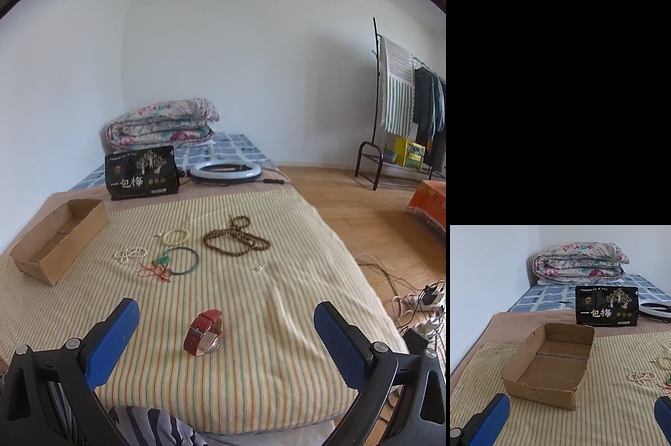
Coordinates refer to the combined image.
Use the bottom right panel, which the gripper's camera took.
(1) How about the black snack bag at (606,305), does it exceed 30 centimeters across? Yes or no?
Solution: No.
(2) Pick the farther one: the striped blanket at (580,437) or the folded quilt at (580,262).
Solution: The folded quilt.
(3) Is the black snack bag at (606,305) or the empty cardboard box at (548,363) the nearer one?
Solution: The empty cardboard box.
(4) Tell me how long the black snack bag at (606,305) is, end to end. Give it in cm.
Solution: Approximately 23.6 centimeters.
